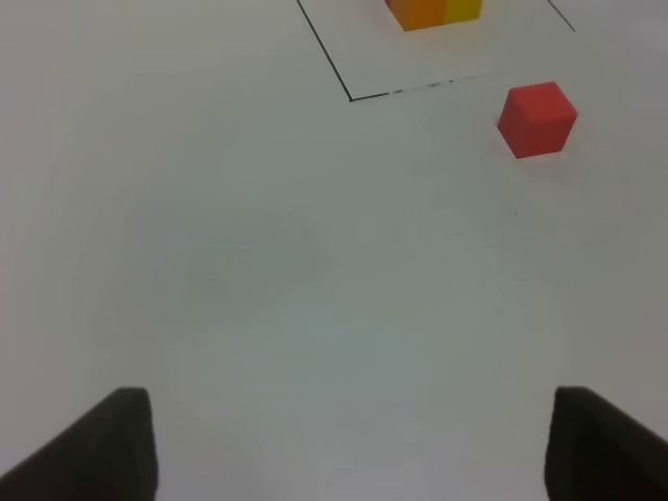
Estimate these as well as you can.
<question>what's the side-to-side gap from the fingers to the red block at pixel (539, 115)
Give it in centimeters.</question>
<answer>14.7 centimeters to the right</answer>
<question>Would the red block at pixel (539, 115) remain out ahead of the end effector after it moves 20 centimeters forward?</question>
<answer>Yes</answer>
